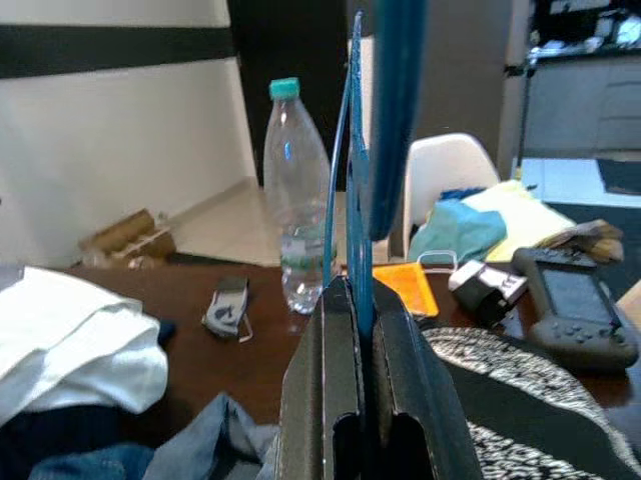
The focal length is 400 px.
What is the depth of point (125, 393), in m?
0.32
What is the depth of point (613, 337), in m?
0.35
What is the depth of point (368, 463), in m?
0.07
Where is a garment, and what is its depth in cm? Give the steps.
Pixel: (459, 229)
Edge pixels: (420, 229), (505, 233)
Size in the image = √((505 − 420)² + (233 − 229)²) = 85 px
Physical size ≈ 19.4 cm
Depth = focal length × physical size / size in the image = 400 × 19.4 / 85 = 91.3 cm
